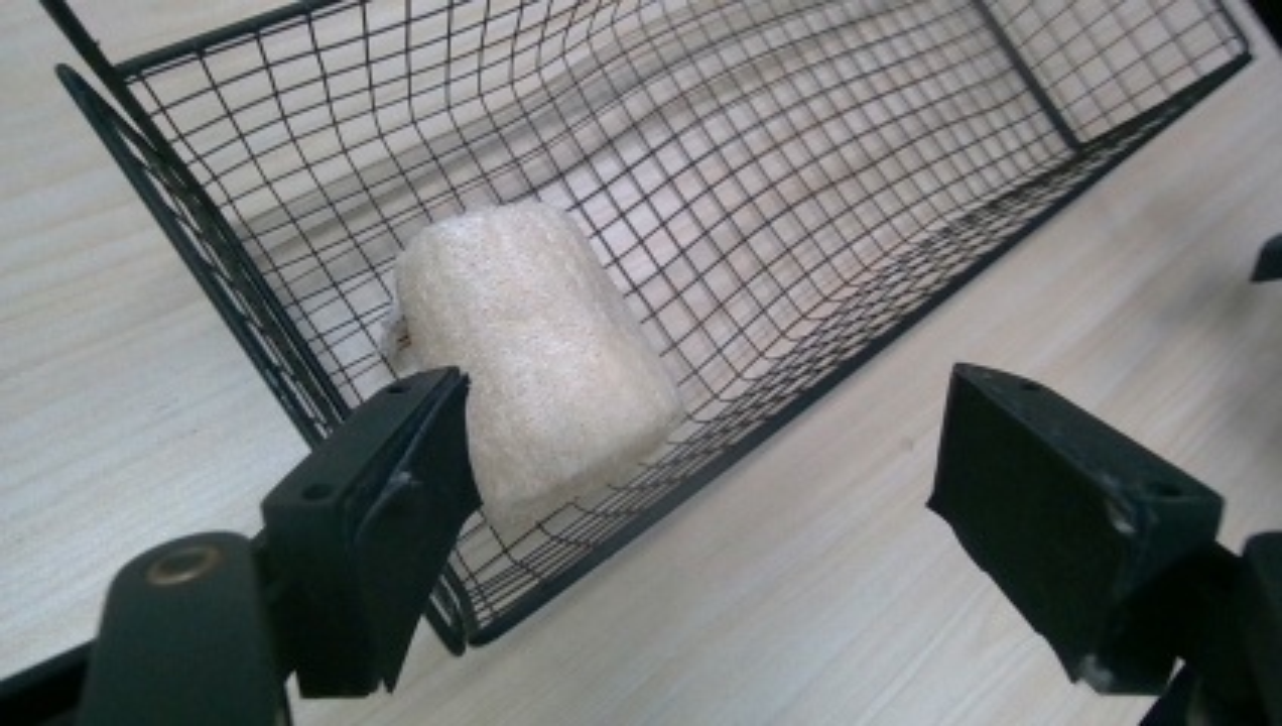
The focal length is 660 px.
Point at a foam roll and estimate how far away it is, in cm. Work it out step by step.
Position in the image: (530, 355)
Edge pixels: (439, 224), (603, 488)
Span in the image = sqrt((603 - 439)**2 + (488 - 224)**2) = 311 px
Actual span ~ 8.0 cm
Depth = focal length * actual span / span in the image = 660 * 8.0 / 311 = 17.0 cm
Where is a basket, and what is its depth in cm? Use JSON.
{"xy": [845, 325], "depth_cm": 25.8}
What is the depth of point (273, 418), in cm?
20.0
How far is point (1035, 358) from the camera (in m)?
0.30
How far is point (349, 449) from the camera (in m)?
0.07
